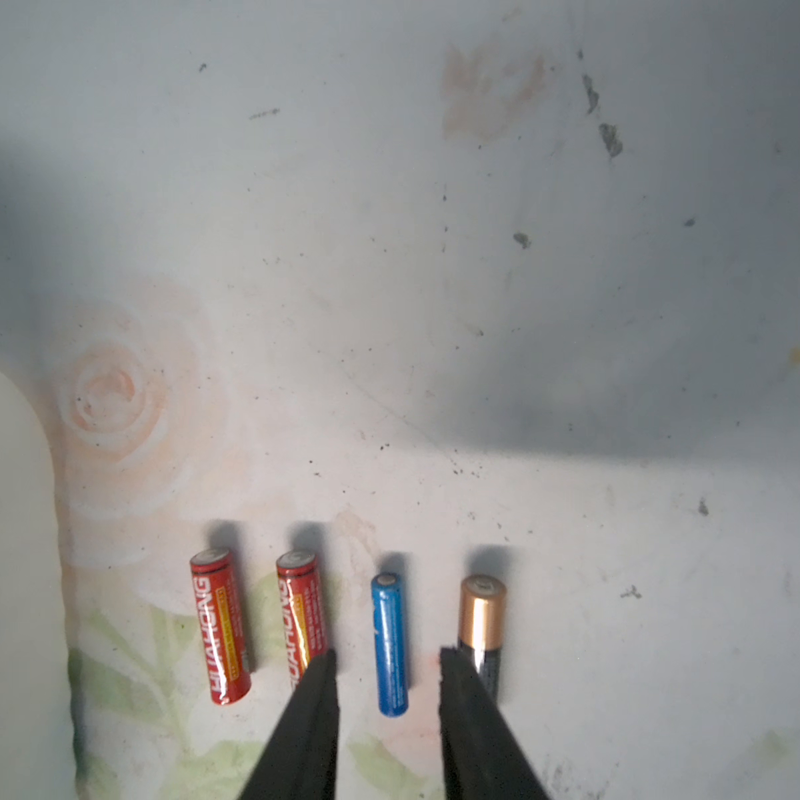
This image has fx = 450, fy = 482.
the copper-topped battery near (x=480, y=587) along-axis distance ahead of gripper	0.04 metres
the blue battery near (x=387, y=587) distance (gripper tips)	0.05 metres
the copper-topped battery near (x=480, y=587) left/right of gripper	right
